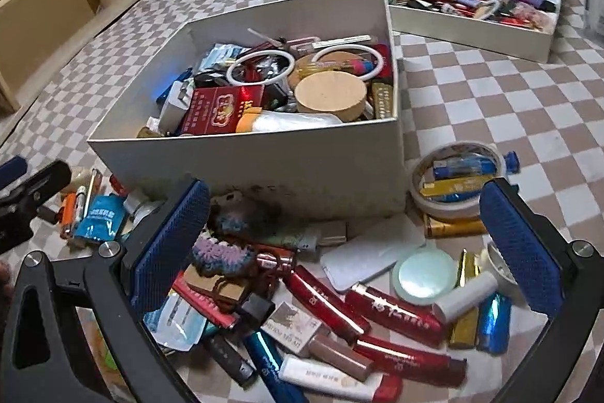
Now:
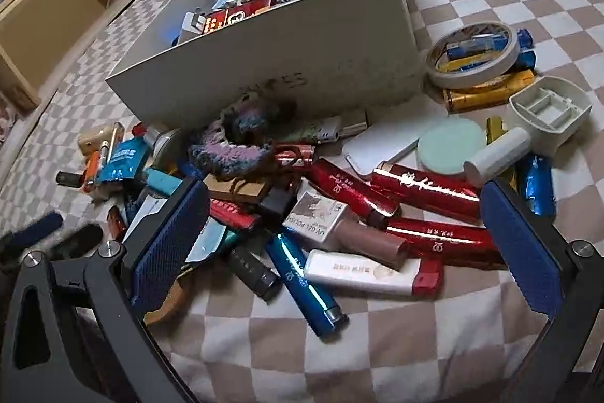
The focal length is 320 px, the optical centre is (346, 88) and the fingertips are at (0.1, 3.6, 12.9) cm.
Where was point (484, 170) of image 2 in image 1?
[450, 315]
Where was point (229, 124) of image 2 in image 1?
[212, 218]
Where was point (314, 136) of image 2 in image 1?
[295, 245]
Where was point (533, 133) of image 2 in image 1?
[500, 281]
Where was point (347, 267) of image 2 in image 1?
[318, 375]
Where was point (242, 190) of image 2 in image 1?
[223, 290]
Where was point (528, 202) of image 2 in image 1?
[485, 338]
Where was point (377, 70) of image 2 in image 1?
[362, 193]
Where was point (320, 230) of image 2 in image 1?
[296, 342]
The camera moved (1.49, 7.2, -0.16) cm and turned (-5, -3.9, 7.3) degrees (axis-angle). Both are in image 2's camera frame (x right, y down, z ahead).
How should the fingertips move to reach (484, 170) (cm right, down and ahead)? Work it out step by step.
In image 1: (450, 315)
Lens distortion: too large to triangulate
Depth by eye ≈ 16.6 cm
Right of the camera ≈ 7.8 cm
Down from the camera ≈ 4.7 cm
Offset = (right, down, depth) - fingertips = (7.8, 4.7, 16.6) - (0.1, 3.6, 12.9) = (7.7, 1.1, 3.7) cm
Between the fingers? no
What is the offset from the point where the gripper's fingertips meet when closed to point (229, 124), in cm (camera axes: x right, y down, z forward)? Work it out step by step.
In image 1: (212, 218)
Lens distortion: too large to triangulate
Depth by eye ≈ 26.5 cm
Right of the camera ≈ -10.2 cm
Down from the camera ≈ 3.2 cm
Offset = (right, down, depth) - fingertips = (-10.2, 3.2, 26.5) - (0.1, 3.6, 12.9) = (-10.3, -0.4, 13.6) cm
Between the fingers? no
